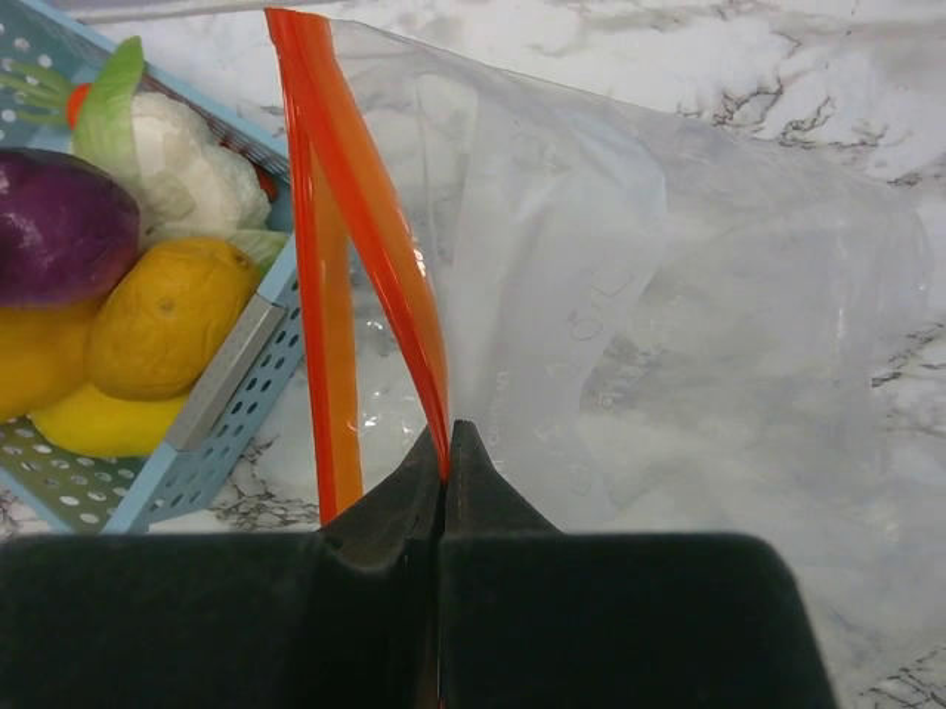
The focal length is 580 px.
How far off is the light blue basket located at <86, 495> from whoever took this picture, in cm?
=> 29.2 cm
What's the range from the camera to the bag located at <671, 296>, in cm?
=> 30.9 cm
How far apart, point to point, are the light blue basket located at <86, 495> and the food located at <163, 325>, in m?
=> 0.116 m
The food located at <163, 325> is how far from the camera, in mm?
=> 244 mm
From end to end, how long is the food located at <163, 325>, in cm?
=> 8.3 cm
